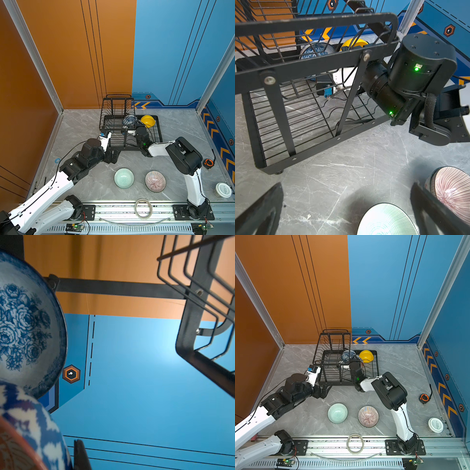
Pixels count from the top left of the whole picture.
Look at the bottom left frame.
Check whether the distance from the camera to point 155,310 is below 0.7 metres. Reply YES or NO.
YES
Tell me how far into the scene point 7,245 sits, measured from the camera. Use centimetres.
14.3 centimetres from the camera.
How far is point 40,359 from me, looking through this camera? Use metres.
Roughly 0.153 metres from the viewpoint.
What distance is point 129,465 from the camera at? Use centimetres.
Estimated at 50.5 centimetres.
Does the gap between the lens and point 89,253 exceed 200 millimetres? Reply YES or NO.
YES
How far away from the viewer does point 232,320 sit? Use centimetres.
Maybe 19.2 centimetres.
